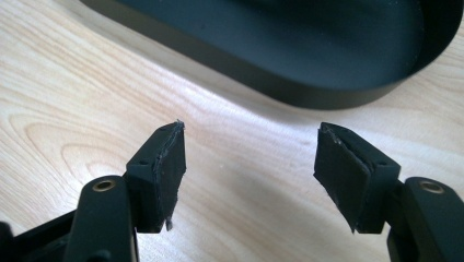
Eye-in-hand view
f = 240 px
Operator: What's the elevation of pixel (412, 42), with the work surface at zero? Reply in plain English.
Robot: Pixel (412, 42) is 0.0 cm above the work surface.
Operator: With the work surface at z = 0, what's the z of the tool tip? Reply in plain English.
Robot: The fingertips are 3.2 cm off the work surface.
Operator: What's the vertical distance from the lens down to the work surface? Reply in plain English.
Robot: The camera is 14.2 cm above the work surface.
